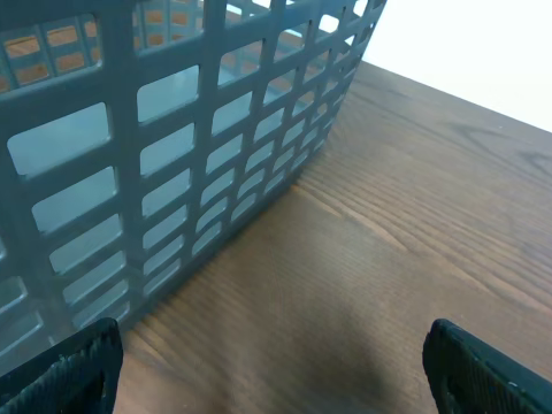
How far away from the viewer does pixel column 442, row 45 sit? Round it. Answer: It's 53 cm away.
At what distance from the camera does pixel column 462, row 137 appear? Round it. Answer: 46 cm or so.
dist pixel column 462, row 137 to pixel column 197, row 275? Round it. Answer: roughly 38 cm
